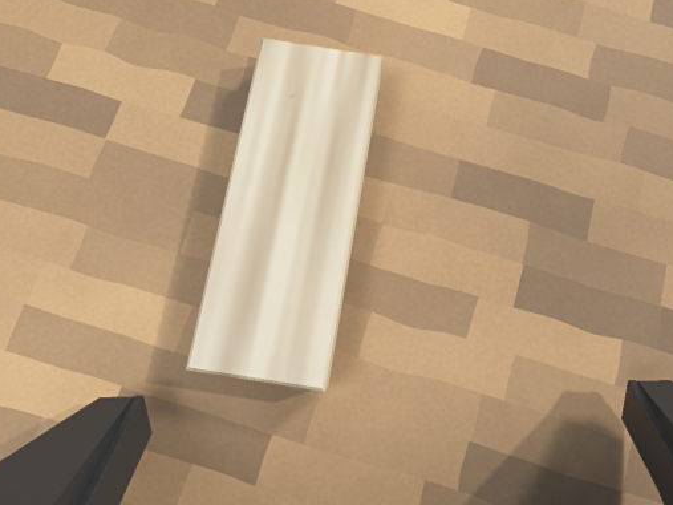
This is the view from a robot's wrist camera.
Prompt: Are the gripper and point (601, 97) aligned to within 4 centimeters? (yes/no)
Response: No

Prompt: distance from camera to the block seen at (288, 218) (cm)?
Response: The z-distance from the camera to the block seen at (288, 218) is 9.8 centimeters.

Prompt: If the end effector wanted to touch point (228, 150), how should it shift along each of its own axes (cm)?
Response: Getting the fingertips onto point (228, 150) requires moving 3.0 centimeters to the left, 3.4 centimeters up and 3.1 centimeters forward.

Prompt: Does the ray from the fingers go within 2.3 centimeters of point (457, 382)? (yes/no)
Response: Yes

